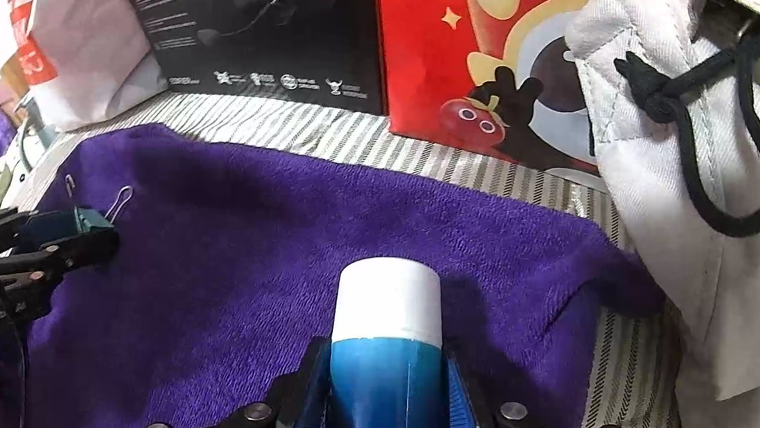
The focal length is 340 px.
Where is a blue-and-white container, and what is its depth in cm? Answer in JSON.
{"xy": [385, 411], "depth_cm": 8.7}
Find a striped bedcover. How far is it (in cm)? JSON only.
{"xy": [633, 404], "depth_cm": 11.1}
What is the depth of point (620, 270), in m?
0.096
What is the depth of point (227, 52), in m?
0.186
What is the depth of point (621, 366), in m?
0.120
